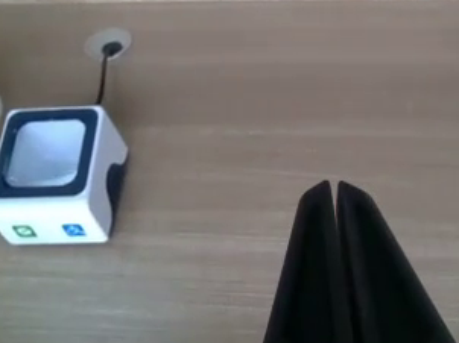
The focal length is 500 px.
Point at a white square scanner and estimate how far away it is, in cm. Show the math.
Location: (60, 158)
Endpoints: (55, 108), (55, 243)
Apparent size = 243 - 108 = 135 px
Physical size ≈ 12.3 cm
Distance = focal length · physical size / apparent size = 500 · 12.3 / 135 = 45.6 cm
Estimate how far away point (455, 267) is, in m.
0.425
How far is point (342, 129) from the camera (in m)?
0.513
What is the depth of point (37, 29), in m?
0.632
